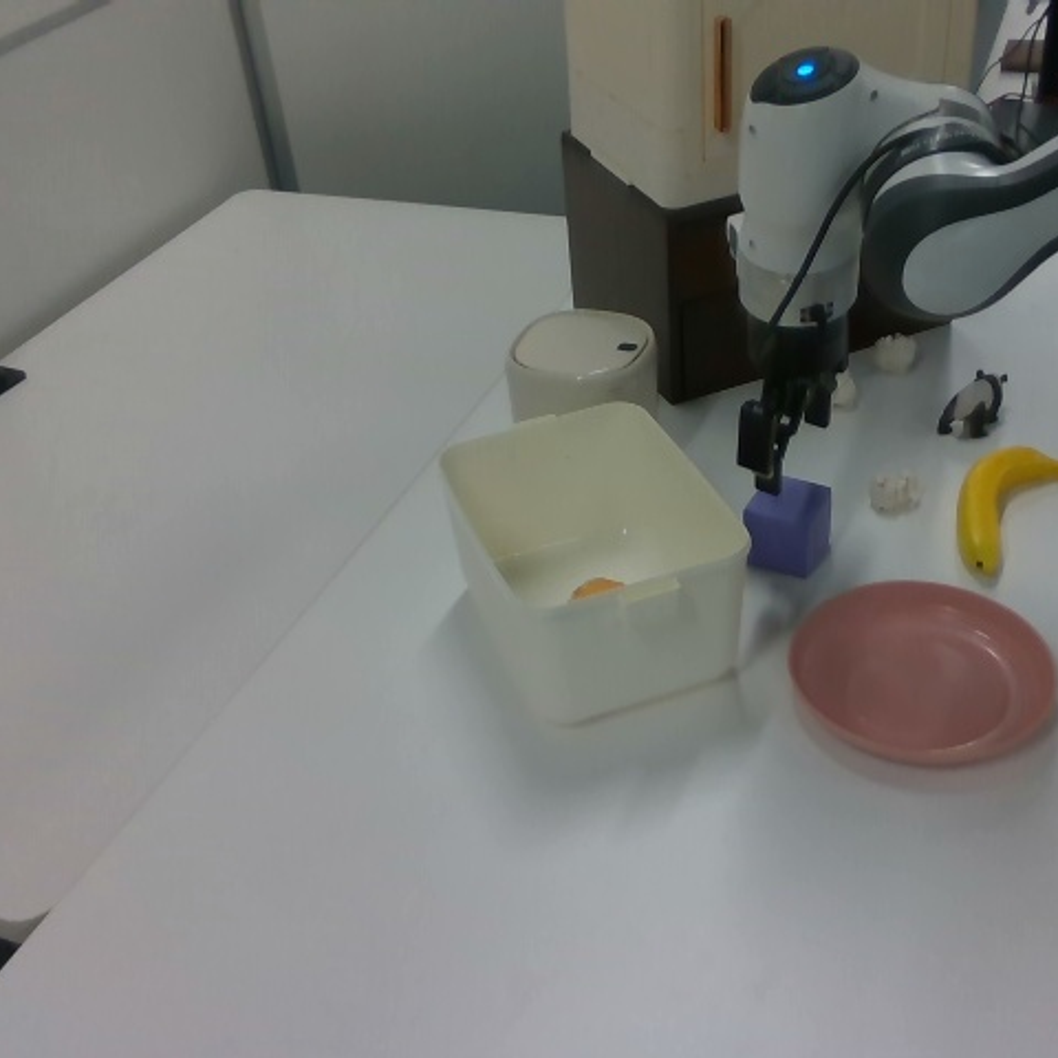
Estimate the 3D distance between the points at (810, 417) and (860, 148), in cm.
30.4
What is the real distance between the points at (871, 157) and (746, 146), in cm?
8.5
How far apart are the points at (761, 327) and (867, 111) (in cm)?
18.3
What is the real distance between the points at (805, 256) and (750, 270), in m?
0.05
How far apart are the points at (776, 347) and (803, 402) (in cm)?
6.3
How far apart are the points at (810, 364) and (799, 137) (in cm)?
19.4
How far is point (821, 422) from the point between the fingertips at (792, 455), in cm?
4.5
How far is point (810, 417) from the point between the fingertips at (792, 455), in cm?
4.5
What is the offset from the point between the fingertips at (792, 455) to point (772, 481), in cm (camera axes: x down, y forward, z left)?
2.4, -4.2, 2.2
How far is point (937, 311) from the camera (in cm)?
85.9
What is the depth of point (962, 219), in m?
0.82
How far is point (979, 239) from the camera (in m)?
0.82
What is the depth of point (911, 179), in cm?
84.3
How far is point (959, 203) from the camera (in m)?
0.82
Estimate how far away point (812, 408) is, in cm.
114.3
